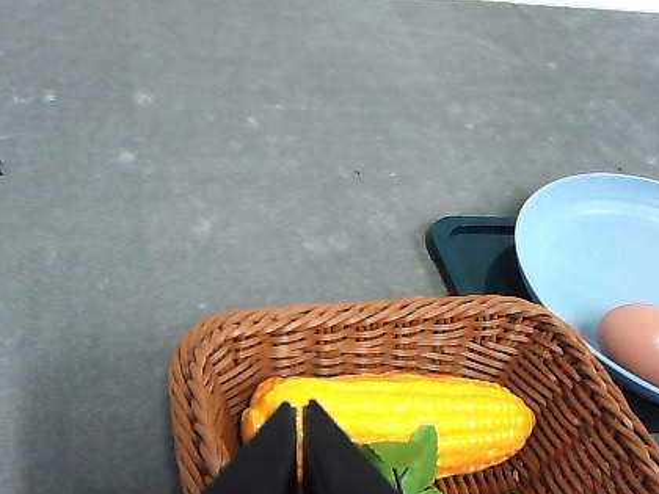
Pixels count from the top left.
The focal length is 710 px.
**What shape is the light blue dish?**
Round

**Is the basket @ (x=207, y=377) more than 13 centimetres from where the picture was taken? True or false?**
true

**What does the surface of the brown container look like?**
It has a woven, braided texture like wicker.

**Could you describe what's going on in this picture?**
A brown woven basket holding a yellow ear of corn and some green leaves sits on a grey surface, with dark gripper fingers reaching in at the bottom. To the right, a light blue dish with a brownish egg in it rests over a dark tray-like object.

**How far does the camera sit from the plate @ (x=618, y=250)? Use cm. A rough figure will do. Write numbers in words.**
fifty-one centimetres

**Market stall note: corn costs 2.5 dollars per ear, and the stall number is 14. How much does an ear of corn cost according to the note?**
2.5 dollars

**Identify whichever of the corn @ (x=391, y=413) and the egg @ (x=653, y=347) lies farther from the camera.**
the egg

